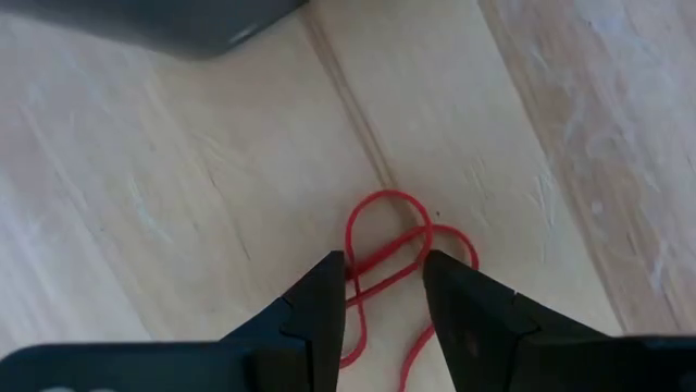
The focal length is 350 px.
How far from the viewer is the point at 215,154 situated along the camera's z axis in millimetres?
101

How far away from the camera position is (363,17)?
9.4 cm

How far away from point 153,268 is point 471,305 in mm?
91

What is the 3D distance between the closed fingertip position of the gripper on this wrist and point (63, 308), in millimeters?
102

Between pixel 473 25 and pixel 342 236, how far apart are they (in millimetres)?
67

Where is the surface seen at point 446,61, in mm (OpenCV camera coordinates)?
(26, -37, 94)

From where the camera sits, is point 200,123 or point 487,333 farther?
point 200,123

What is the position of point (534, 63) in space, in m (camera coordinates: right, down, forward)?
(0.049, -0.036, 0.093)

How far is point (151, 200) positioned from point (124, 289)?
3.0cm

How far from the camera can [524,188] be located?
9.8 centimetres

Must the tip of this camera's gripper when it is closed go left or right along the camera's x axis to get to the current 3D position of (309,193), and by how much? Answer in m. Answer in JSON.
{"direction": "left", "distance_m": 0.022}

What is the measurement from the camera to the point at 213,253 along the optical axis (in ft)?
0.345

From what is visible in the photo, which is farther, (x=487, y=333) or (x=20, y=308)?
(x=20, y=308)

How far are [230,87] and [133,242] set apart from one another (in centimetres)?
5.5

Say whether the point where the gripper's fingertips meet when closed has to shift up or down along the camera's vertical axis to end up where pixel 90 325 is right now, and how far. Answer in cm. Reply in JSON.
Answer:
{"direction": "down", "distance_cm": 2.1}

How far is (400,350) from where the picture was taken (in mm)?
106

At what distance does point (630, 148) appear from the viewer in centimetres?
9.5

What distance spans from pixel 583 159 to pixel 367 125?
0.060m

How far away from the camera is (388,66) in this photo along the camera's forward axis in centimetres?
9.5

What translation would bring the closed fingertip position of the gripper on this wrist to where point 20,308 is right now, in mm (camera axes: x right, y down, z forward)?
(-115, 16, 1)

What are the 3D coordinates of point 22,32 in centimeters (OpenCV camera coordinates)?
(-9.4, -4.8, 10.0)

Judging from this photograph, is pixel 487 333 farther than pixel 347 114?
No

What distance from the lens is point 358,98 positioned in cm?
9.7

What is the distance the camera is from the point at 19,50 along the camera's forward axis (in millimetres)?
100
